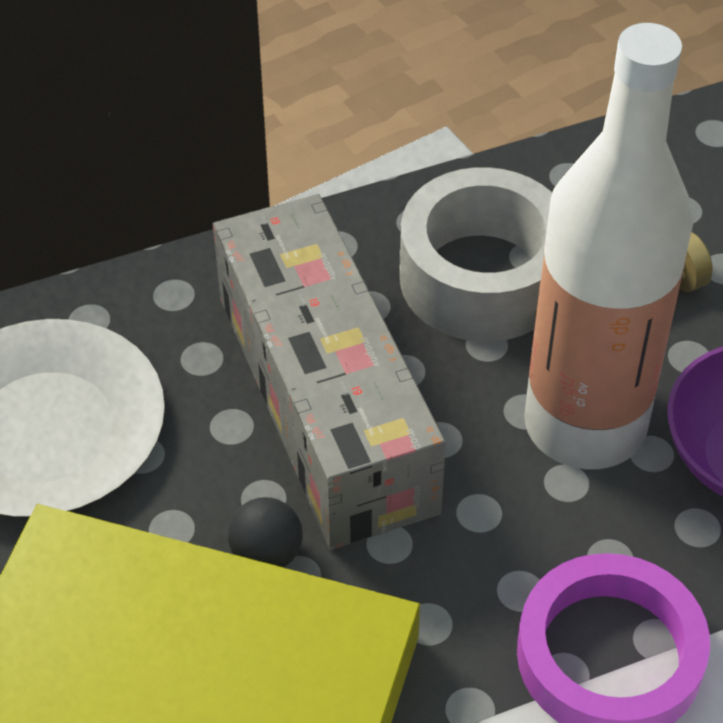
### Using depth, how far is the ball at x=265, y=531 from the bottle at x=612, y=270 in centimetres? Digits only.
24

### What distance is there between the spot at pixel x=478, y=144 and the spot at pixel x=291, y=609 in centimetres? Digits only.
158

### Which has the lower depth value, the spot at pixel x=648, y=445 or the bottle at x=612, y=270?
bottle at x=612, y=270

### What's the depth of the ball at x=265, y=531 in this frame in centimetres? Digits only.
95

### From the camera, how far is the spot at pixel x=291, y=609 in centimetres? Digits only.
93

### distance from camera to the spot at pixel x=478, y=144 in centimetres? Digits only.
243

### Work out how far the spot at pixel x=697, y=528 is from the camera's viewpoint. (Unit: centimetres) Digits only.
100

